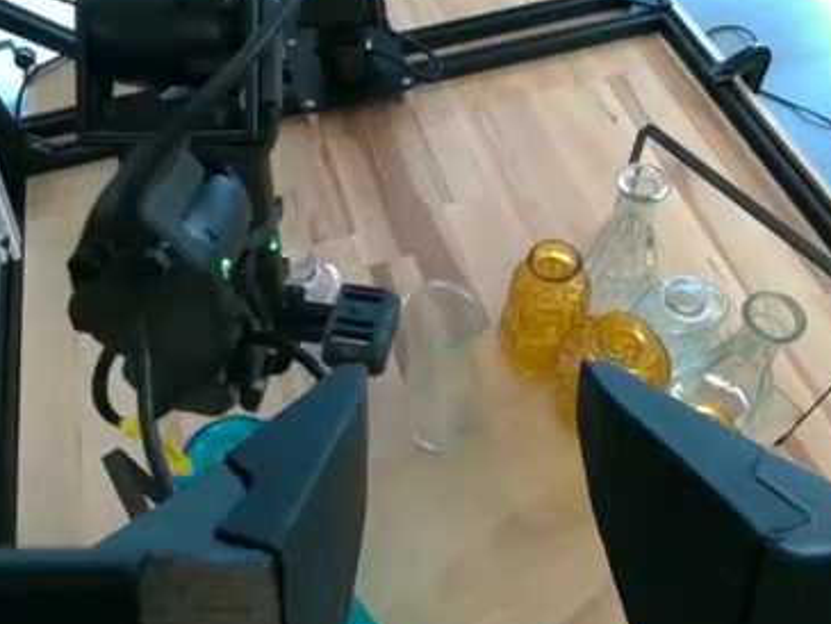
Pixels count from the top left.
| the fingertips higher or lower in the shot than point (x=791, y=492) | Higher. |
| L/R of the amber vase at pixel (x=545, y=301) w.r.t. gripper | Right. |
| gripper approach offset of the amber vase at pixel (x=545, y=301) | 36.2 centimeters. |
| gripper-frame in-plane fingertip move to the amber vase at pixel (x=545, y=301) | Right by 8.2 centimeters and down by 14.1 centimeters. |
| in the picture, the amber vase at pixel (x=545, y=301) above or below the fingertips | Above. |
